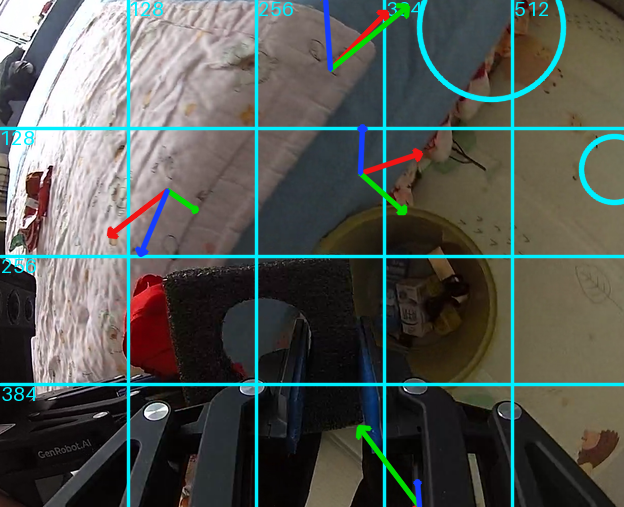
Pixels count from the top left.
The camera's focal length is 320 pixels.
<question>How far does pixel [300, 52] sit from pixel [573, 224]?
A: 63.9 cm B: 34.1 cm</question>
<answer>A</answer>
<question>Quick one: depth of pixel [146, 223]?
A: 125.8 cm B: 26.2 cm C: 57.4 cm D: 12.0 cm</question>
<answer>B</answer>
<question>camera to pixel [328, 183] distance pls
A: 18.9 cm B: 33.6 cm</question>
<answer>B</answer>
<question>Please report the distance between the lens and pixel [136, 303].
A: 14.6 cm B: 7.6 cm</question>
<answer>A</answer>
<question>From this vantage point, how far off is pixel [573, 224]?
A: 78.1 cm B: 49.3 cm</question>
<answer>B</answer>
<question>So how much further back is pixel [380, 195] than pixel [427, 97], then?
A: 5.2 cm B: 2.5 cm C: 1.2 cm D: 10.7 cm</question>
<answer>D</answer>
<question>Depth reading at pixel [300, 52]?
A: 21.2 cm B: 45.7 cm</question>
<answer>A</answer>
